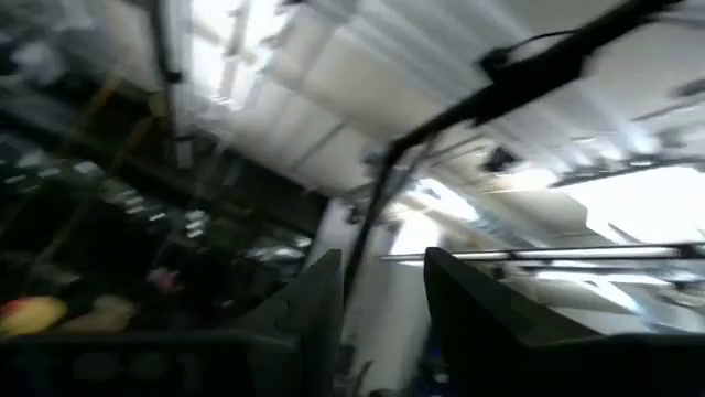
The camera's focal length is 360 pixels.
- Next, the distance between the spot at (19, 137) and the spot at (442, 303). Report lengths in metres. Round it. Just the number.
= 4.2
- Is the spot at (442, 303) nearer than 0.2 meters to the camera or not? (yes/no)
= Yes
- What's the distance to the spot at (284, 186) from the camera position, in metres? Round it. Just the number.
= 3.6
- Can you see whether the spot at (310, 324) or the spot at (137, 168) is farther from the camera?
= spot at (137, 168)
